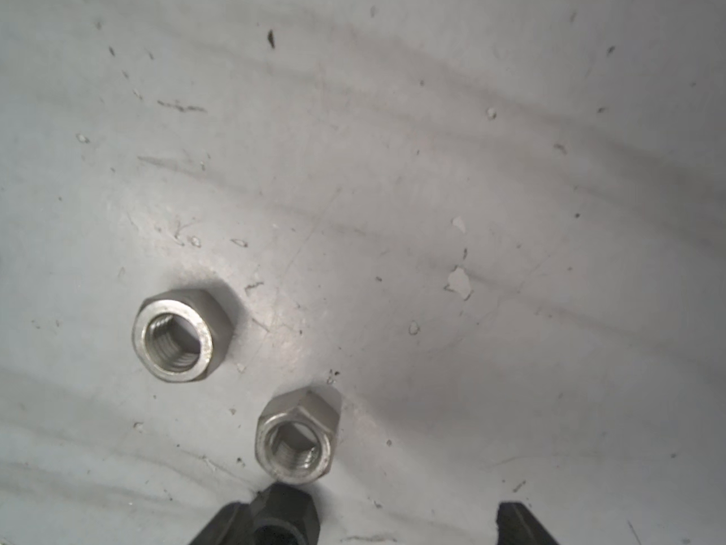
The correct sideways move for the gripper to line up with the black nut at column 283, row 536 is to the left.
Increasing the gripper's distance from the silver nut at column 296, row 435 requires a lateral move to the right.
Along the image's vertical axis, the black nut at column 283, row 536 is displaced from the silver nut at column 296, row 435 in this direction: down.
